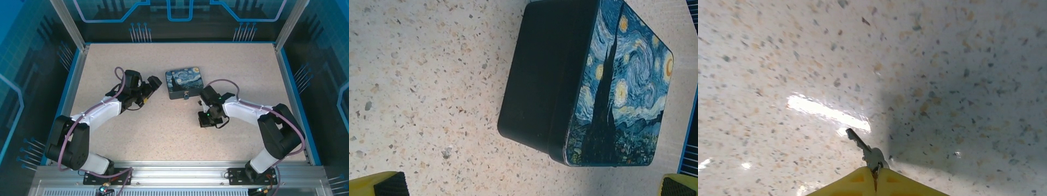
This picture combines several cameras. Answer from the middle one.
Projected onto the approach axis, the distance from the fingertips to the box at <593, 79> comes to 0.096 metres.
To be in line with the box at <593, 79>, the fingertips should slide 0.043 metres to the right.
